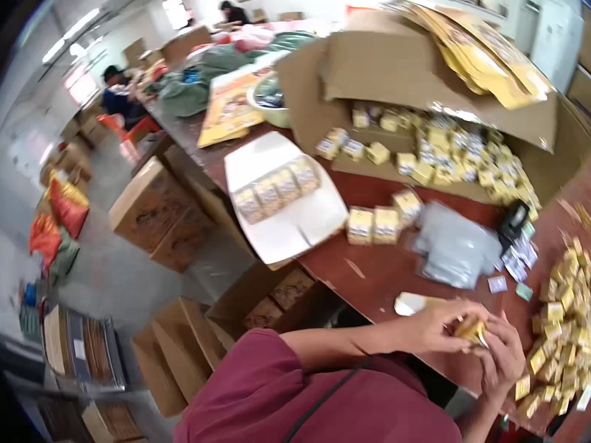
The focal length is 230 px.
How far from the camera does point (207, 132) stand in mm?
784

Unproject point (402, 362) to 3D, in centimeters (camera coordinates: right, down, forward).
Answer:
(21.3, 29.4, 36.4)

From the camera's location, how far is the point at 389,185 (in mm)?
528

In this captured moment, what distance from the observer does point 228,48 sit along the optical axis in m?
0.873

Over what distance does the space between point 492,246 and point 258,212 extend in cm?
56.1

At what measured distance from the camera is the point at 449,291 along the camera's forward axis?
388 millimetres

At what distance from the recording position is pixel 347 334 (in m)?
0.307

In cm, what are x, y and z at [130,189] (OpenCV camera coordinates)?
(-88.3, -16.7, 95.9)

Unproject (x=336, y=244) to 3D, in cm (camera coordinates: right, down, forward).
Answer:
(9.2, 5.2, 50.0)

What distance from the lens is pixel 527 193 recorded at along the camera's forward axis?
0.370 metres

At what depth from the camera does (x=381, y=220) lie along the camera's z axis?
0.423 meters

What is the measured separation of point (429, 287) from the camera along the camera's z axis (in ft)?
1.323

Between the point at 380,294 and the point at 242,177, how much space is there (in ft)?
1.415

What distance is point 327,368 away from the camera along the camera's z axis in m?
0.282
